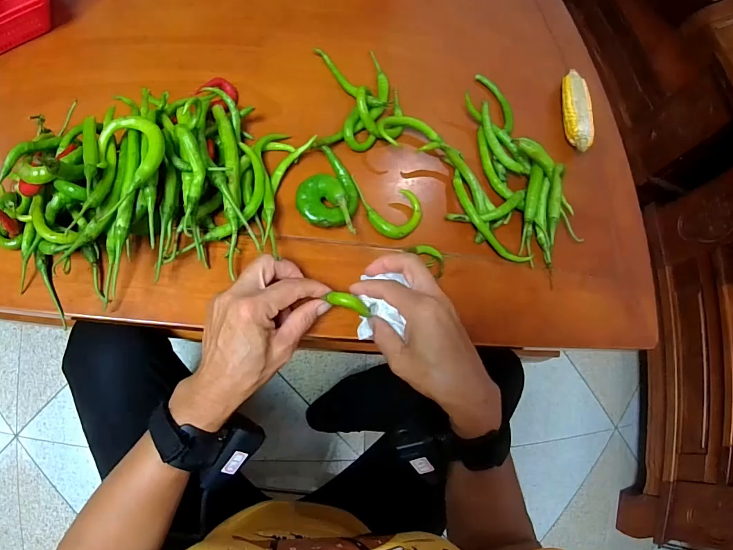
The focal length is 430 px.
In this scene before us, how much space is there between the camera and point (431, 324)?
1.008ft

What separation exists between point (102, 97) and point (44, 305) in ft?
0.771

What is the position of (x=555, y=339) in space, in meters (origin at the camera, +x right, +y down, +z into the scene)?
(0.206, 0.065, 0.427)

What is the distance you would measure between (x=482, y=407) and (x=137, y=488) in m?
0.267

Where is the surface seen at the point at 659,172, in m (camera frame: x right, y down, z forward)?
(0.939, -0.323, 1.082)

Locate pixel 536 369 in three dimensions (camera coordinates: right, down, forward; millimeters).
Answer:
(479, 250, 1102)

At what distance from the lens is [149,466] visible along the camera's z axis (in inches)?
10.49

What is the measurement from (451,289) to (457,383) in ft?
0.408

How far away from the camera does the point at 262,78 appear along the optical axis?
16.29 inches

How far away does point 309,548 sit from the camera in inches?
9.72

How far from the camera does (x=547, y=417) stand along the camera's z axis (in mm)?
1072

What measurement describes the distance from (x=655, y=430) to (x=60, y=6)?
169.7 centimetres

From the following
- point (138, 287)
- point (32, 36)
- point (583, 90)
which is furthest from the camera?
point (583, 90)

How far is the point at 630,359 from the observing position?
120.4 cm

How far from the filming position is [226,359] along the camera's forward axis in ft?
0.958

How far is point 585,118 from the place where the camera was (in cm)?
49.4

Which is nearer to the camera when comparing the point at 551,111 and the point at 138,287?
the point at 138,287

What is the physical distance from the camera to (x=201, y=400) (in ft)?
0.945

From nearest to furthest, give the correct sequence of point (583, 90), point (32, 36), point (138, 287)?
point (138, 287)
point (32, 36)
point (583, 90)

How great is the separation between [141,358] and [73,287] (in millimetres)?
136

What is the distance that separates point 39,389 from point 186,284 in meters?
0.709
